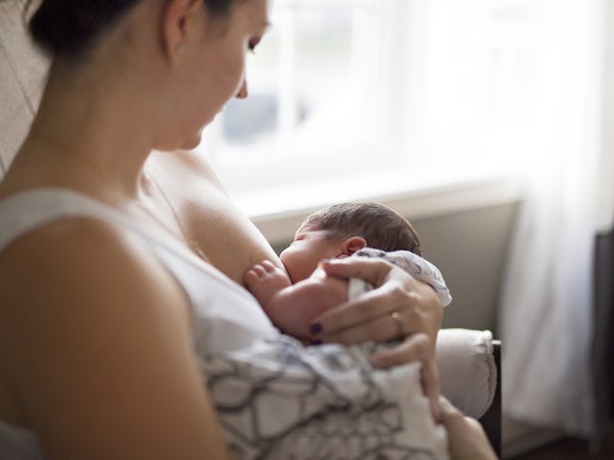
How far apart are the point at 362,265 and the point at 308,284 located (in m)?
0.07

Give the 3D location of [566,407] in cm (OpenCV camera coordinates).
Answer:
(75, 51, 273)

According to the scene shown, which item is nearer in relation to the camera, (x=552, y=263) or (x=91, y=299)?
(x=91, y=299)

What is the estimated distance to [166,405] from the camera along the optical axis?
0.85m

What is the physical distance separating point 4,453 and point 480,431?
565 mm

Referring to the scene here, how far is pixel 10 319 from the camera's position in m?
0.86

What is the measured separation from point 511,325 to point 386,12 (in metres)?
0.97

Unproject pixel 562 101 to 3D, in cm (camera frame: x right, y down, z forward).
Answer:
(70, -35, 259)

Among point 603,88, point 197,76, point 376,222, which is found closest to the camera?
point 197,76

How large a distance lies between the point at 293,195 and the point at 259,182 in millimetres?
196

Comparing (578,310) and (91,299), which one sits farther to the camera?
(578,310)

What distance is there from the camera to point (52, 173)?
0.94m

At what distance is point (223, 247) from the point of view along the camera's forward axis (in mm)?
1336

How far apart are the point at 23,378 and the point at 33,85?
514mm

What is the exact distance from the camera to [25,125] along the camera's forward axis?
1.22 m

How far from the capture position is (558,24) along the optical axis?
2542mm

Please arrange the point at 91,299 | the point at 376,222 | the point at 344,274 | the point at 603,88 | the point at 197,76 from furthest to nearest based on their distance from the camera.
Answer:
the point at 603,88, the point at 376,222, the point at 344,274, the point at 197,76, the point at 91,299

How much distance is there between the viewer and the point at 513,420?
279 cm

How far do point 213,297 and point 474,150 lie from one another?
6.28 ft

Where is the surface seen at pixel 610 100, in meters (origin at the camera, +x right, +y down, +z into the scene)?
(0.83, -0.35, 2.58)

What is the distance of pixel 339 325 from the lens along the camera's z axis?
3.61 ft

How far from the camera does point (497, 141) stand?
9.04 ft
